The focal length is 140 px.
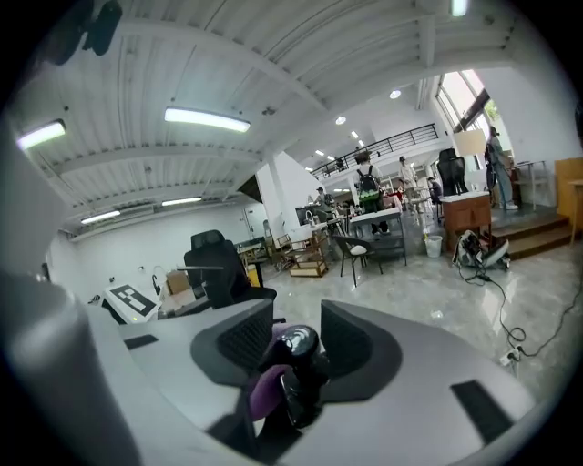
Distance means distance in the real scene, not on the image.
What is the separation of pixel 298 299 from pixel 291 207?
6.643 ft

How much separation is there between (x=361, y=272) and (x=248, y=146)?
3.469 metres

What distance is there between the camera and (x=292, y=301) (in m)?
1.731

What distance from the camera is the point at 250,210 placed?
5.853m

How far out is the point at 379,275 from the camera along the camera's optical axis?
165.3cm

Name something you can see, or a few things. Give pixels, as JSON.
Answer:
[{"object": "black soap dispenser", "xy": [300, 371]}]

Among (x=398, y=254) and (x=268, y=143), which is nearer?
(x=398, y=254)

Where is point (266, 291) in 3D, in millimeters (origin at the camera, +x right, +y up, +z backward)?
(-259, -531, -1195)

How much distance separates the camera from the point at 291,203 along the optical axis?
10.264 feet

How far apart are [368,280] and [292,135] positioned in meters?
2.998

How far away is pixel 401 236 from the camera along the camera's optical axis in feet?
5.819

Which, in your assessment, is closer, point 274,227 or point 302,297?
point 302,297

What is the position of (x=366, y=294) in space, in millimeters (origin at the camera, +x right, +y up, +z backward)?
(816, -688, -1387)

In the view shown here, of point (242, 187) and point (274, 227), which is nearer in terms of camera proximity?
point (274, 227)

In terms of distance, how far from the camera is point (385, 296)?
1.229m

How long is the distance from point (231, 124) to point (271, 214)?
2.558 m

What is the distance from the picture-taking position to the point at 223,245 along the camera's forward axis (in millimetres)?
1420

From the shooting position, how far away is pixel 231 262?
4.535 feet
